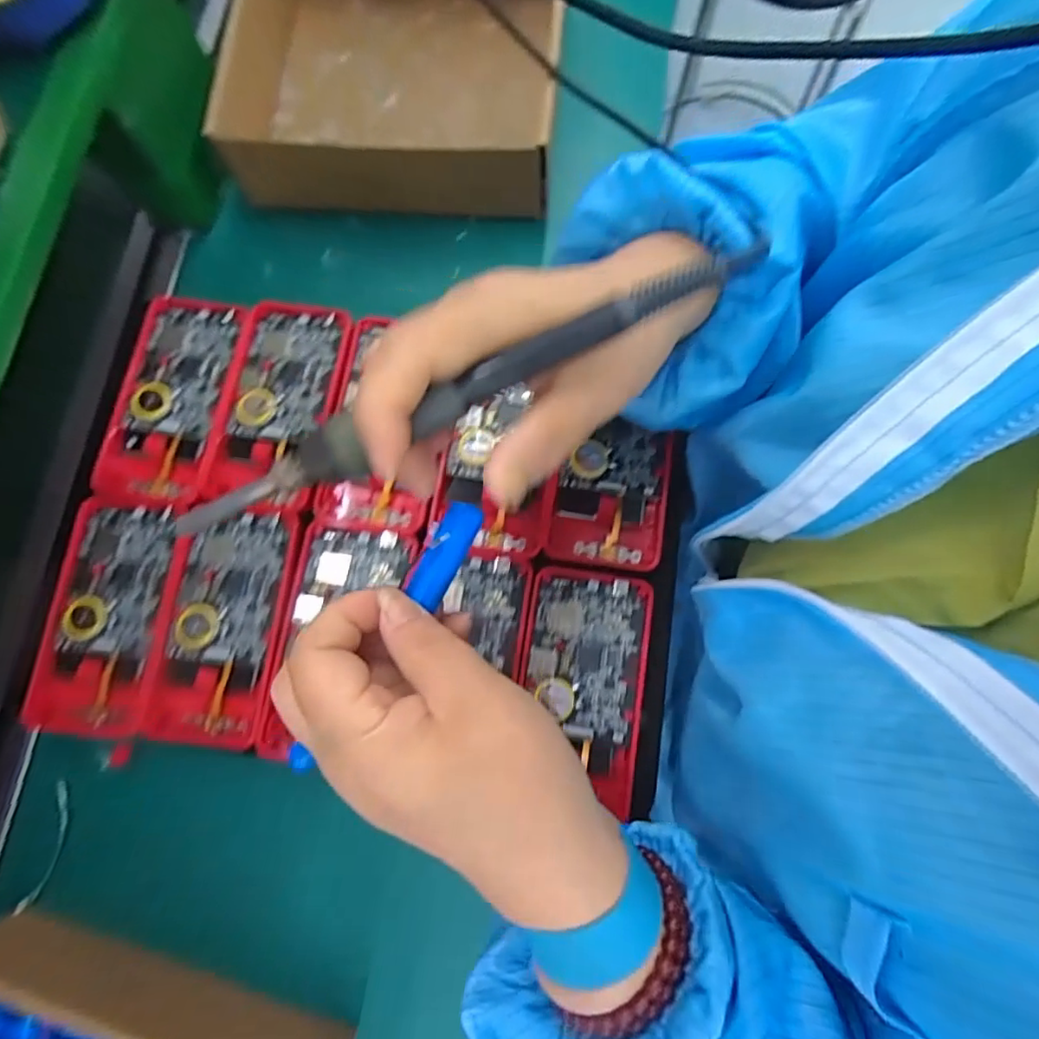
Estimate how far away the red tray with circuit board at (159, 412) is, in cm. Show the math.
Edges: (194, 299), (137, 502)
Real size across the line of sight: about 12.6 cm
Size in pixels = sqrt((194 - 137)^2 + (502 - 299)^2) = 211 px
Focal length: about 570 px
Distance from the camera = focal length * real size / size in pixels = 570 * 12.6 / 211 = 34.0 cm
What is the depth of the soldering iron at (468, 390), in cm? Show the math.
Edges: (178, 535), (762, 244)
Real size across the line of sight: about 21.5 cm
Size in pixels = sqrt((762 - 178)^2 + (535 - 244)^2) = 652 px
Distance from the camera = focal length * real size / size in pixels = 570 * 21.5 / 652 = 18.8 cm
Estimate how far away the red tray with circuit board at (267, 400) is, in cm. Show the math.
Edges: (270, 301), (223, 494)
Real size across the line of sight: about 11.5 cm
Size in pixels = sqrt((270 - 223)^2 + (494 - 301)^2) = 199 px
Distance from the camera = focal length * real size / size in pixels = 570 * 11.5 / 199 = 32.9 cm
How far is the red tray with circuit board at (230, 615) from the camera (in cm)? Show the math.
Edges: (257, 508), (200, 746)
Real size across the line of sight: about 13.2 cm
Size in pixels = sqrt((257 - 200)^2 + (746 - 508)^2) = 245 px
Distance from the camera = focal length * real size / size in pixels = 570 * 13.2 / 245 = 30.7 cm
